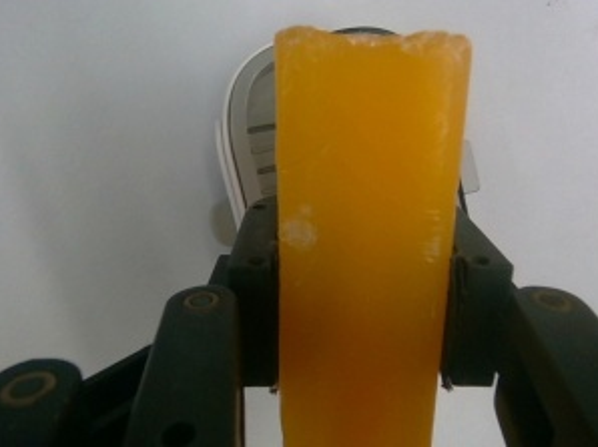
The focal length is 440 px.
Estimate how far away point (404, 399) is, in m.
0.080
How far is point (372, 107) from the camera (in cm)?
6.8
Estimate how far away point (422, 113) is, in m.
0.068
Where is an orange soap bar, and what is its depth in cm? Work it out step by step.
Pixel: (370, 89)
Endpoints: (279, 237), (452, 237)
Size in the image = 452 - 279 = 173 px
Actual size: about 2.9 cm
Depth = focal length * actual size / size in the image = 440 * 2.9 / 173 = 7.4 cm
